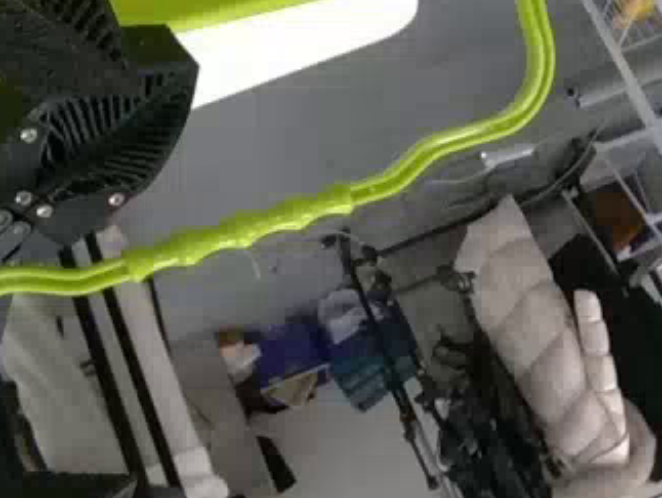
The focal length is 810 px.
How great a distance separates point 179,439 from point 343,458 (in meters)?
2.82

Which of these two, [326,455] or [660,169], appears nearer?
[660,169]

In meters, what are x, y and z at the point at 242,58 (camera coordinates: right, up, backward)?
(-0.085, 0.188, -0.817)

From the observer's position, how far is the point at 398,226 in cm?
359.3

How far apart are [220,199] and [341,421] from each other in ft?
8.00

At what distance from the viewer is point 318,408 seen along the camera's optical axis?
495.1 cm

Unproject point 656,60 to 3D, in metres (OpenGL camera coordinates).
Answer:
(1.213, 0.705, -2.917)

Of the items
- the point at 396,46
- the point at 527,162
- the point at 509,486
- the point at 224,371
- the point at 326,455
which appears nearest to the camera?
the point at 396,46

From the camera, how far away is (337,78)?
244.3 cm

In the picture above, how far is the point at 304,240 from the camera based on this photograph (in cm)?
339.8

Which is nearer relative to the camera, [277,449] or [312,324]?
[312,324]

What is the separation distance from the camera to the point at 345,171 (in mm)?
2996

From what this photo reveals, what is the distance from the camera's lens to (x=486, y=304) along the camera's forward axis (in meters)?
3.29

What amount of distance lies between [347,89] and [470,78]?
0.47m

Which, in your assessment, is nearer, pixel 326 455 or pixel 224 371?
pixel 224 371

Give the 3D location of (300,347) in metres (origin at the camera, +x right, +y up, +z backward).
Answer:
(-0.155, -0.519, -4.261)

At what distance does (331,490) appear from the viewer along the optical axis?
4850mm

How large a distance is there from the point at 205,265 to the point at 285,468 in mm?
2044

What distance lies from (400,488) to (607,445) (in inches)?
74.41

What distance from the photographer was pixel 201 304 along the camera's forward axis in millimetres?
3618

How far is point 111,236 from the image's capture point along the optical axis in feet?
8.09

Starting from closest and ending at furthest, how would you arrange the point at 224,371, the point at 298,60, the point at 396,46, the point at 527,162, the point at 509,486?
the point at 298,60 < the point at 396,46 < the point at 509,486 < the point at 527,162 < the point at 224,371

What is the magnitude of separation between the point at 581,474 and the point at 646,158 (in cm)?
158.4
